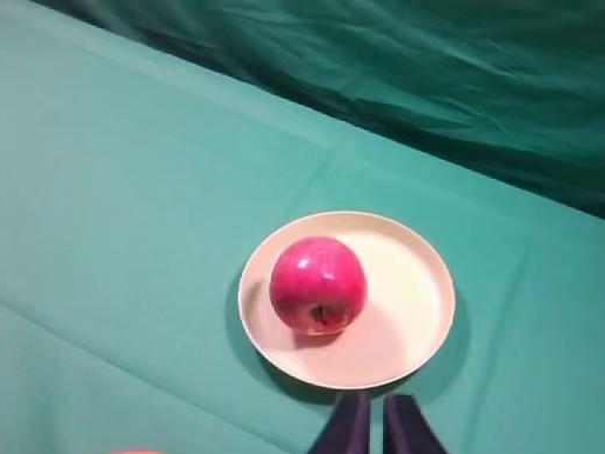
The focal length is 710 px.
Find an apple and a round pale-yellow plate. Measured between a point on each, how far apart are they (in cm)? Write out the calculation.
Apple: at (317, 282), depth ≈ 46.9 cm
Round pale-yellow plate: at (403, 324), depth ≈ 54.5 cm
Offset across the image ≈ 6.8 cm
Depth offset = 54.5 − 46.9 = 7.6 cm
Total distance = √(offset across the image² + depth offset²) = √(6.8² + 7.6²) = 10.2 cm
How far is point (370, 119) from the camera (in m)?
0.690
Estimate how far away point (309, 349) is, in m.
0.517
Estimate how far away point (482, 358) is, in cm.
53.3
